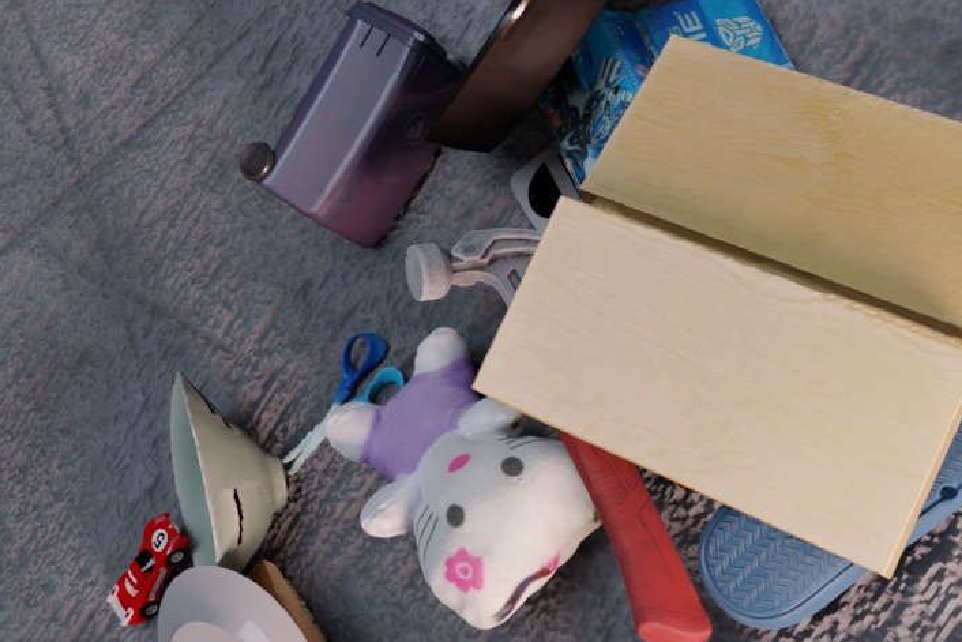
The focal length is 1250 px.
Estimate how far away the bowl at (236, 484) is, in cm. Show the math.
Opposite edges: (180, 373), (204, 565)
Physical size ~ 14.4 cm
Size in the image = sqrt((204 - 180)**2 + (565 - 373)**2) = 193 px
Distance = focal length * physical size / size in the image = 1250 * 14.4 / 193 = 93.3 cm
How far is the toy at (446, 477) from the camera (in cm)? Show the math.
Opposite edges: (337, 407), (524, 605)
Physical size ~ 17.7 cm
Size in the image = sqrt((524 - 337)**2 + (605 - 407)**2) = 272 px
Distance = focal length * physical size / size in the image = 1250 * 17.7 / 272 = 81.3 cm
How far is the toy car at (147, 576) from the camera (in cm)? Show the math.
Opposite edges: (175, 523), (122, 624)
Physical size ~ 8.9 cm
Size in the image = sqrt((175 - 122)**2 + (624 - 523)**2) = 114 px
Distance = focal length * physical size / size in the image = 1250 * 8.9 / 114 = 97.6 cm
